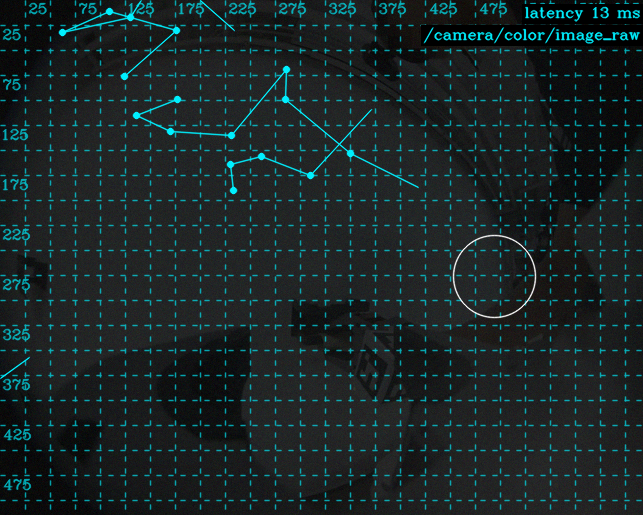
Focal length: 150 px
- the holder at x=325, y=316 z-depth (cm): 30.4
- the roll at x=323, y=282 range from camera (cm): 31.7
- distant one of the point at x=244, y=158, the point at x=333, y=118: point at x=333, y=118
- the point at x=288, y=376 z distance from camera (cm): 31.6
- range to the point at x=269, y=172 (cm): 36.4
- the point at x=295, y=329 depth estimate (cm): 33.0
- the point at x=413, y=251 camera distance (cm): 53.6
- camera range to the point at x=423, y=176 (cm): 69.0
